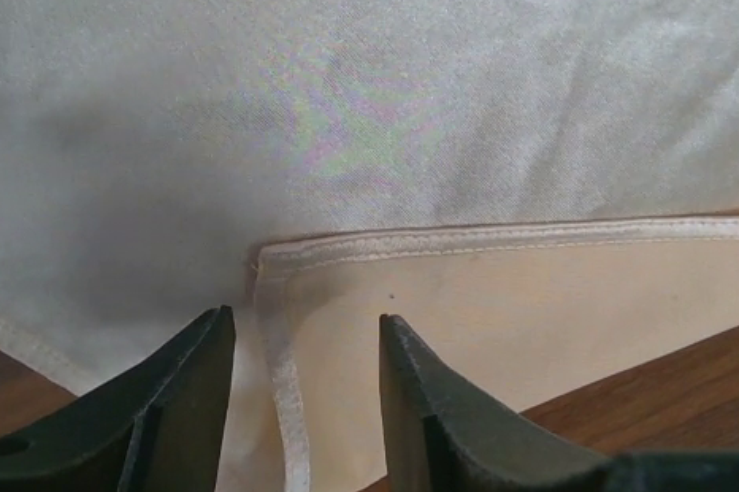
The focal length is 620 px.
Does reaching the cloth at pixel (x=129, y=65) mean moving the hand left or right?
left
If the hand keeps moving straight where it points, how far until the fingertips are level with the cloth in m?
roughly 0.029 m
